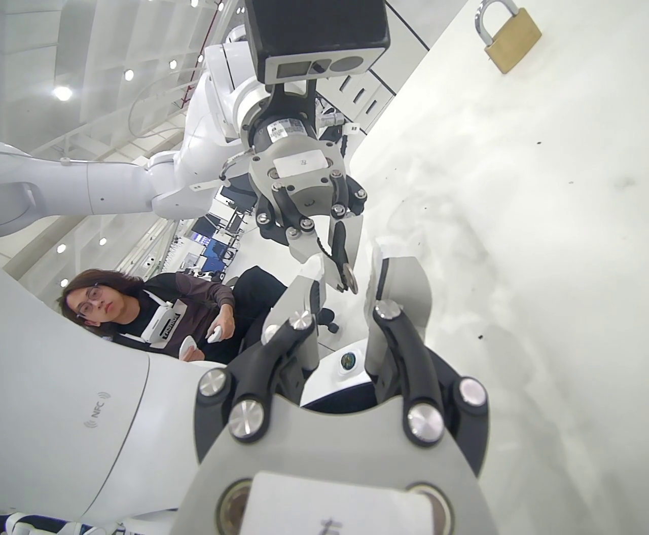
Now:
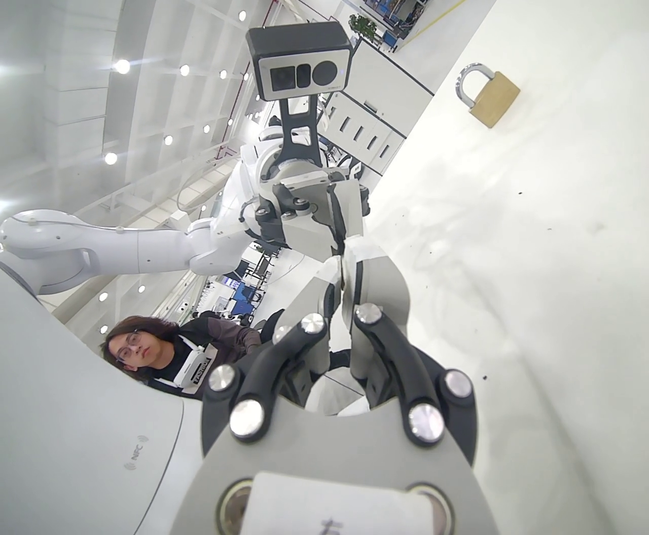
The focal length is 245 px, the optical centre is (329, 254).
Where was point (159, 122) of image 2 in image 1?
[119, 54]
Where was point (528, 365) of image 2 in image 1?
[534, 324]
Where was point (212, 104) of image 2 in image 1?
[181, 35]
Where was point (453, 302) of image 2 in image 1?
[450, 259]
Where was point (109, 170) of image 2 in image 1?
[62, 107]
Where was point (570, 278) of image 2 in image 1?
[591, 234]
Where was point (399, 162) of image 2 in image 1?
[393, 112]
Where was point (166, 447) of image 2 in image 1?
[131, 404]
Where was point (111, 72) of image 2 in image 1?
out of view
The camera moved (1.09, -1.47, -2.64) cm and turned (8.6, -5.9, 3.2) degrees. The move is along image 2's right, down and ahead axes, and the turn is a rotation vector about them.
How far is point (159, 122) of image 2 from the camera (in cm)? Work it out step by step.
In image 1: (119, 54)
Lens distortion: too large to triangulate
Estimated depth ≈ 405.7 cm
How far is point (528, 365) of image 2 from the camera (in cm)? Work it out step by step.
In image 1: (534, 324)
Lens distortion: too large to triangulate
Estimated depth ≈ 13.5 cm
